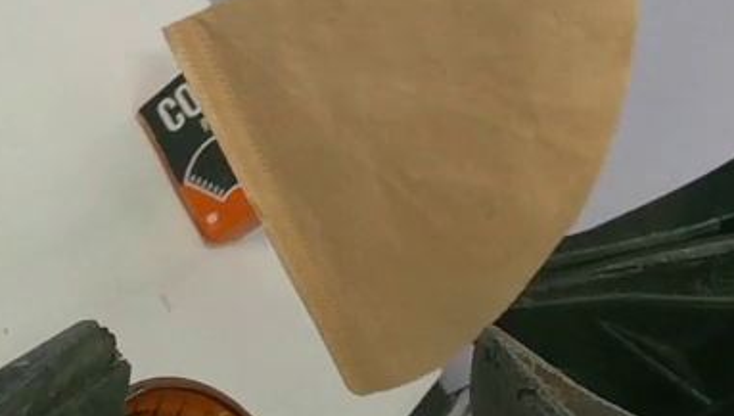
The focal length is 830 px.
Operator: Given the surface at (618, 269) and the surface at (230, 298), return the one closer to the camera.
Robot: surface at (618, 269)
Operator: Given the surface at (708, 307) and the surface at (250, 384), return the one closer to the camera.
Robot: surface at (708, 307)
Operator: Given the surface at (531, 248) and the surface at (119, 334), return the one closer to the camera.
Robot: surface at (531, 248)
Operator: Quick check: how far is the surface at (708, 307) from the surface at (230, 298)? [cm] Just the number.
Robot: 51
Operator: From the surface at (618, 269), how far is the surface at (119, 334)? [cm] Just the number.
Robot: 43
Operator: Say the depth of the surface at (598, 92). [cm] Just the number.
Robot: 19
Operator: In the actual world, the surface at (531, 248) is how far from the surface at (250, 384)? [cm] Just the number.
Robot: 49
